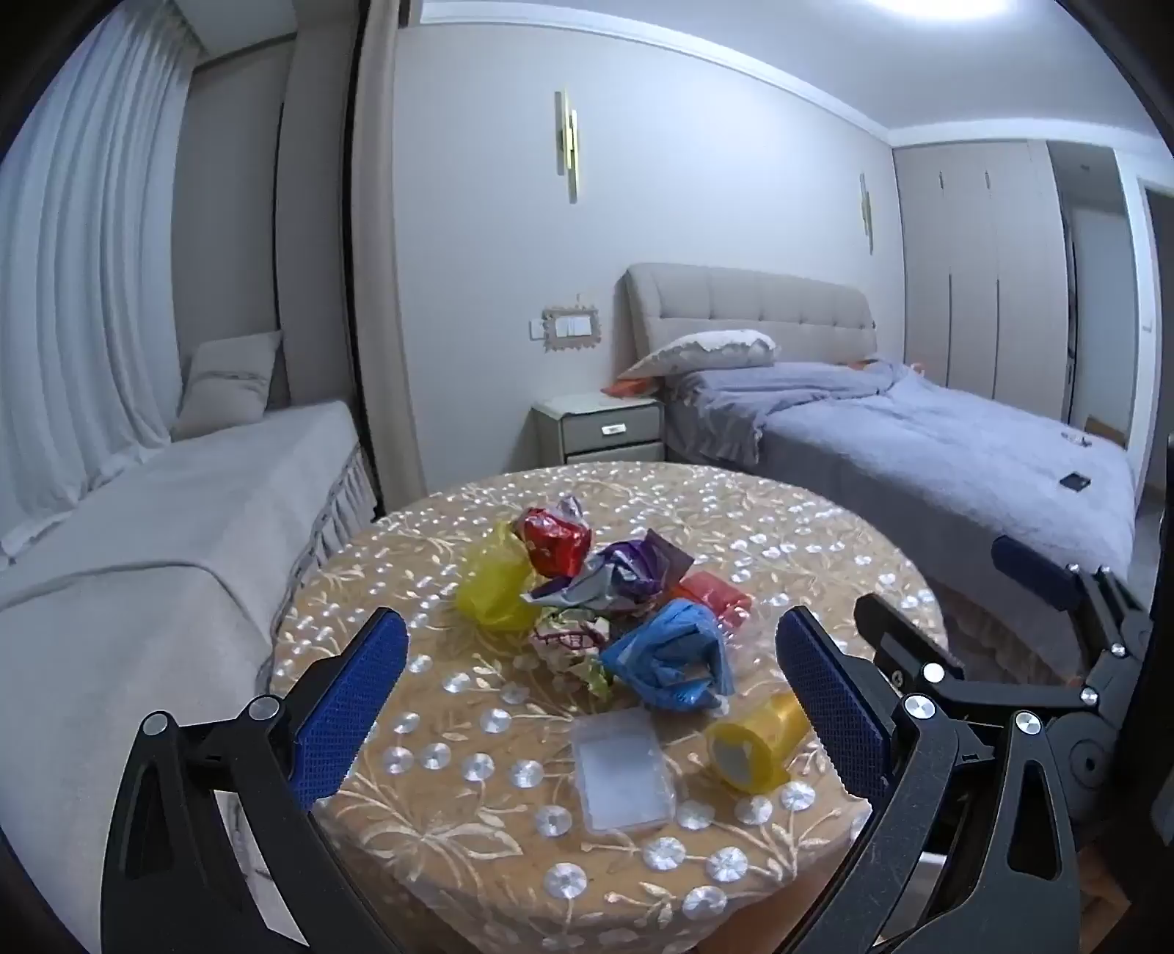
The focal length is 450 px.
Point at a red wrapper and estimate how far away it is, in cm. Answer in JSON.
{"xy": [556, 534], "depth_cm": 39.1}
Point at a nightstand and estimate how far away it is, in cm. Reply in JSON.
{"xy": [596, 425], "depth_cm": 183.3}
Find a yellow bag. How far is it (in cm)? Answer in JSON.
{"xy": [499, 571], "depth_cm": 40.1}
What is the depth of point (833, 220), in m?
2.336
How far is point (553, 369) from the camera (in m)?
2.056
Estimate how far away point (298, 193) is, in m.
1.043
